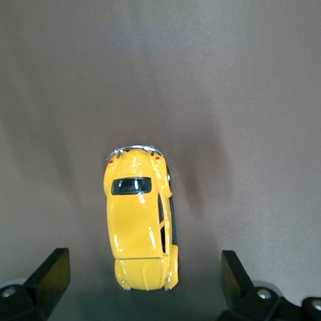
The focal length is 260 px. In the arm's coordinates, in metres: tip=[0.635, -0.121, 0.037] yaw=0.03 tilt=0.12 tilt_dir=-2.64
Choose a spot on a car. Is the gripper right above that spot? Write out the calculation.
Car: pixel (142, 224)
Going straight down, the gripper lands at: (148, 253)
Offset right in the picture ≈ -0.003 m
Offset up in the picture ≈ 0.020 m
Picture right, in the arm's axes = (cos(yaw), sin(yaw)) = (cos(0.03), sin(0.03)) = (1.000, 0.030)
Picture up, in the arm's axes = (-sin(yaw), cos(yaw)) = (-0.030, 1.000)
Move = offset right × picture right + offset up × picture up = -0.003 × (1.000, 0.030) + 0.020 × (-0.030, 1.000) = (-0.004, 0.020) m
Target = tip + move = (0.635, -0.121) + (-0.004, 0.020) = (0.631, -0.101) m
Length of the move = √((-0.004)² + 0.020²) = 0.02040 m
Lined up (within 0.02 m)? 0.02040 ≥ 0.02, so no
